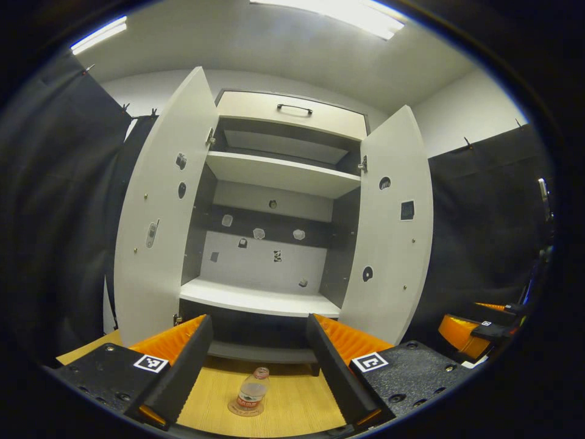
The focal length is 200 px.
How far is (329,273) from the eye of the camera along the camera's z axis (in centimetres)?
71.1

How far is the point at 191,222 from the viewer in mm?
498

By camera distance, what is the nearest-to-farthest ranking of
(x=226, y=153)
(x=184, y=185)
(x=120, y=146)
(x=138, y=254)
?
(x=138, y=254) < (x=184, y=185) < (x=226, y=153) < (x=120, y=146)

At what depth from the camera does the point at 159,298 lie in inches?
12.11

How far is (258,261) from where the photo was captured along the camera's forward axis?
741 millimetres

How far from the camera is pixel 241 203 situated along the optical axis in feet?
2.47

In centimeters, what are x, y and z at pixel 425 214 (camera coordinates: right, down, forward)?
(24.5, -1.0, 29.8)

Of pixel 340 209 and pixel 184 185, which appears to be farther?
pixel 340 209

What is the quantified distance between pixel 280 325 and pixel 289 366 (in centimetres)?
20.1

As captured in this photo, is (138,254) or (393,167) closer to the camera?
(138,254)

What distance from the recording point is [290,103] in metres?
0.56

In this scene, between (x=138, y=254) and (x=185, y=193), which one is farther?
(x=185, y=193)

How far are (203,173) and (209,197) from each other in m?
0.16

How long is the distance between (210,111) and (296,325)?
896 millimetres

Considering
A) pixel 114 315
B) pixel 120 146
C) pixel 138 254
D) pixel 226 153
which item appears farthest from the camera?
pixel 120 146

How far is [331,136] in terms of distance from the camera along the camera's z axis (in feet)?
1.99

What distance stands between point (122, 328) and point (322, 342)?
1.038 ft

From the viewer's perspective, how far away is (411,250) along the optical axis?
0.32 m

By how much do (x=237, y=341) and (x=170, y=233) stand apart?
47.7cm

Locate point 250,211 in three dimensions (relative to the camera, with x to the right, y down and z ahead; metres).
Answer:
(-0.164, -0.035, 0.758)

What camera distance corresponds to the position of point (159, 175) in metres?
0.28

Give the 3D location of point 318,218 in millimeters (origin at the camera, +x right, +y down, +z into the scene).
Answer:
(109, -4, 808)

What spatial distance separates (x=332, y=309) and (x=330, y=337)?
499 mm
